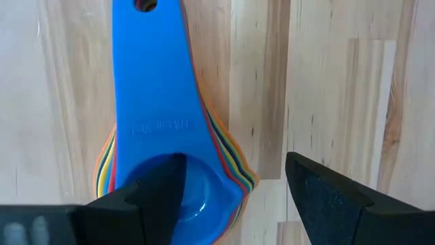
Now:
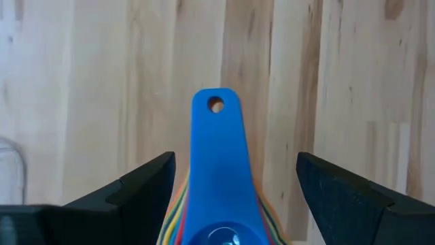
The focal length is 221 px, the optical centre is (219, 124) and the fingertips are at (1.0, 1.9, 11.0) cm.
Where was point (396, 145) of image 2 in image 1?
[379, 67]
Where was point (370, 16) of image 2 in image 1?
out of view
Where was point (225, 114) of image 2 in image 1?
[160, 12]
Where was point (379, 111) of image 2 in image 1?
[362, 24]
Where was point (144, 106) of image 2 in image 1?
[73, 31]
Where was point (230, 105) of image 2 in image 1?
[166, 1]
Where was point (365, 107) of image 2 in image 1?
[346, 21]
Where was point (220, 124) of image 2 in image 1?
[154, 26]
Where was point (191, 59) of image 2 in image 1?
out of view
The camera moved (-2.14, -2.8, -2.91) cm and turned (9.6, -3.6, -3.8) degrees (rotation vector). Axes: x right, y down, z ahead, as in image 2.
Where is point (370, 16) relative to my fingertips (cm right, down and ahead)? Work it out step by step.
Match in image 1: out of view, so can't triangulate
Depth by eye ≈ 20.0 cm
Right of the camera ≈ 14.0 cm
Down from the camera ≈ -9.9 cm
From the fingertips = (right, down, depth) - fingertips = (14.0, -9.9, 20.0) - (1.0, 1.9, 11.0) = (13.0, -11.8, 9.0) cm
Between the fingers? no
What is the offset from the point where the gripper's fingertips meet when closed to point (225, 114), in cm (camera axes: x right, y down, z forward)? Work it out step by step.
Match in image 1: (160, 12)
Lens distortion: small
Corrected for the turn = (160, 12) rotated by (-9.6, 3.6, 3.8) degrees = (184, 54)
Parallax in y = 54 - 114 = -60 px
Pixels from centre = 54 - 124 = -70 px
Depth = (focal length × move down - pixels from centre × move ahead) / parallax = (221 × (-2.8) - (-70) × (-2.91)) / (-60) = (-618.8 - 203.7) / (-60) = -822.5 / (-60) = 13.7 cm
Right of the camera = (x - centre x) × depth / focal length = (225 - 219) × 13.7 / 221 = 0.4 cm
Down from the camera = (y - centre y) × depth / focal length = (114 - 124) × 13.7 / 221 = -0.6 cm
From the fingertips = (right, down, depth) - fingertips = (0.4, -0.6, 13.7) - (1.0, 1.9, 11.0) = (-0.6, -2.5, 2.7) cm
Between the fingers? no
